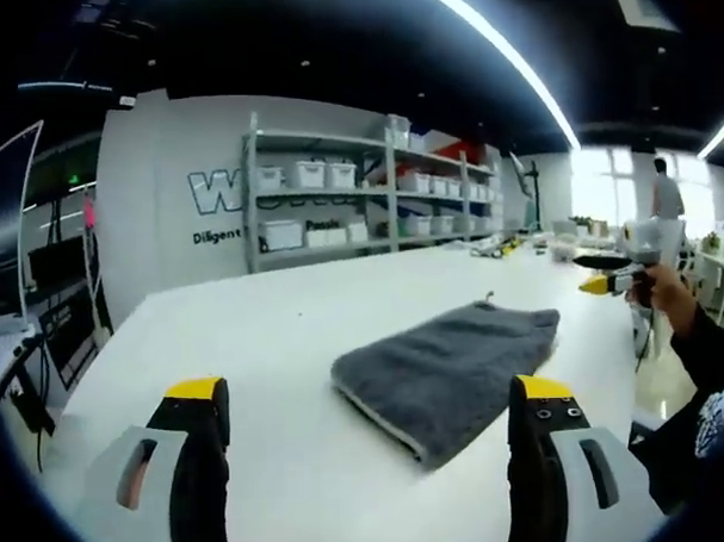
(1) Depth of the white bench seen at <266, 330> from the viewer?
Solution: Around 17.9 in.
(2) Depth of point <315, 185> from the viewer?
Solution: Around 86.2 in.
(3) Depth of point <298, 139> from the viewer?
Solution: Around 84.9 in.
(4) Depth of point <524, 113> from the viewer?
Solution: Around 117.9 in.
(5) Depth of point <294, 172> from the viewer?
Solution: Around 83.5 in.
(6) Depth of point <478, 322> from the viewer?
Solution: Around 13.8 in.
